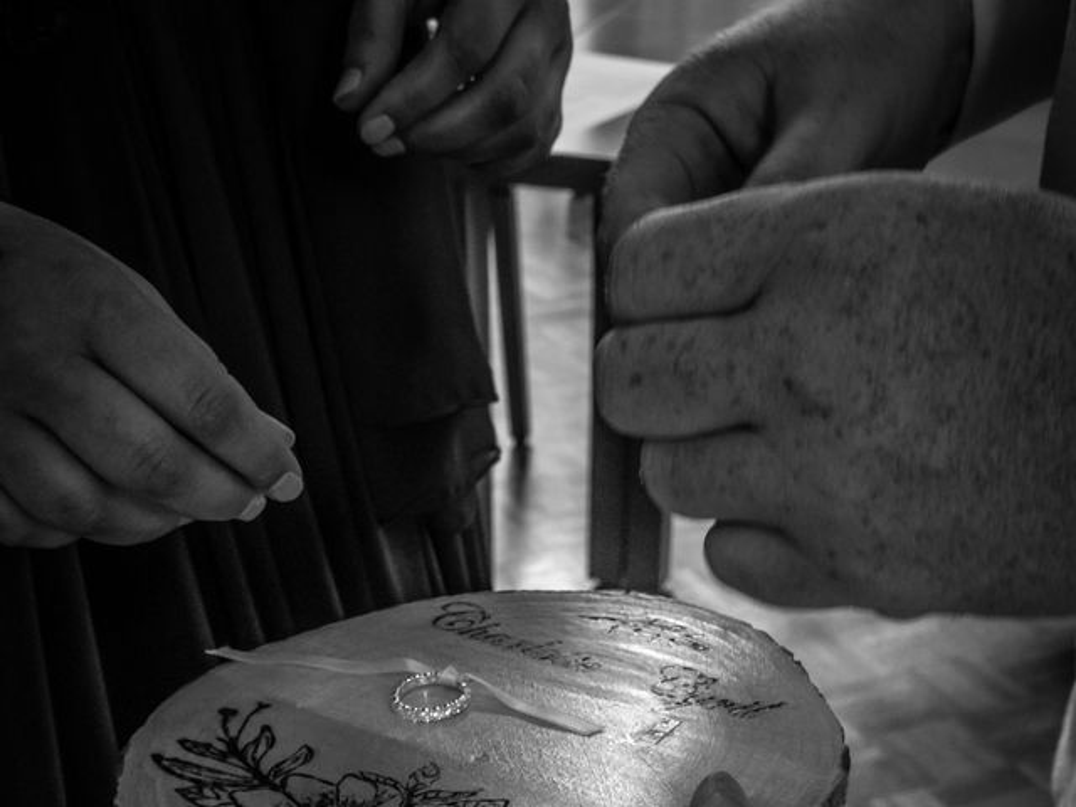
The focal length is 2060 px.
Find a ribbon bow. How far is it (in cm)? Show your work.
Location: (411, 668)
Edges: (205, 651), (599, 728)
Apparent size = √((599 − 205)² + (728 − 651)²) = 401 px
Real size ≈ 10.9 cm
Depth = focal length × real size ÷ apparent size = 2060 × 10.9 ÷ 401 = 56.0 cm
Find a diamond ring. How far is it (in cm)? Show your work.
Location: (429, 703)
Edges: (392, 701), (469, 695)
Apparent size = √((469 − 392)² + (701 − 695)²) = 77 px
Real size ≈ 2.1 cm
Depth = focal length × real size ÷ apparent size = 2060 × 2.1 ÷ 77 = 56.2 cm
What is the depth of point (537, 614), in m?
0.606
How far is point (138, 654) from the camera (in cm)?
64.2
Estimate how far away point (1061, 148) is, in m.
0.552
